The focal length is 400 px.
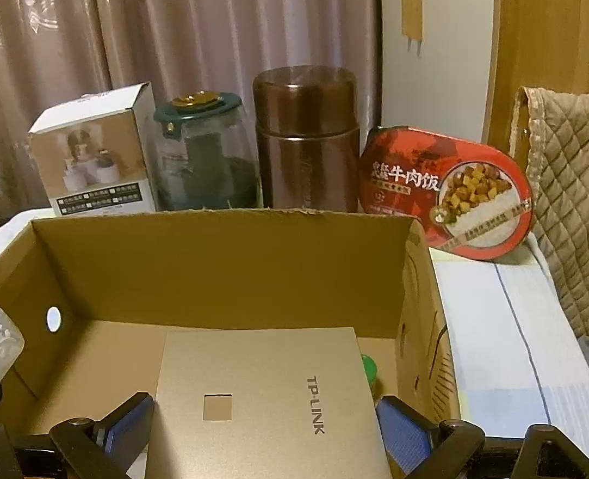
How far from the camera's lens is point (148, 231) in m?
0.312

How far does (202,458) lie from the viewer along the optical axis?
0.330 ft

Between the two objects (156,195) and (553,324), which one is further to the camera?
(156,195)

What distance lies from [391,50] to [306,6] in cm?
28.0

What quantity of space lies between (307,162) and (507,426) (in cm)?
30.6

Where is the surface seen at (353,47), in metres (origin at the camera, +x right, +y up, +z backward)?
(0.192, 0.615, -1.180)

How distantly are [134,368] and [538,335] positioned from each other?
1.290 feet

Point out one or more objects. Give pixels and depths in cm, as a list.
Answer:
- gold TP-LINK box (267, 411): 11.5 cm
- cardboard box (212, 237): 30.9 cm
- red beef-rice meal pack (450, 191): 43.1 cm

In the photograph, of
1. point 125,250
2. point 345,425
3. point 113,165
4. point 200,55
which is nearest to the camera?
point 345,425

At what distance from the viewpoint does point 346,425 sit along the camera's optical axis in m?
0.112

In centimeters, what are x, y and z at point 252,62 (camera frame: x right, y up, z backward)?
(-12.1, 55.3, -117.0)

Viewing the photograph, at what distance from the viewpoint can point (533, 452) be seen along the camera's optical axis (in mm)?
66

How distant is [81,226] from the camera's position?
1.034 feet

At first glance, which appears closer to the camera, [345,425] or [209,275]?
[345,425]

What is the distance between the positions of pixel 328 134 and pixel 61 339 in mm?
336

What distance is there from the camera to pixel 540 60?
43.0 cm

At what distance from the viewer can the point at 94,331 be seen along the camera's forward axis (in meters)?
0.370

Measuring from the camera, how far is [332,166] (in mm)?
413
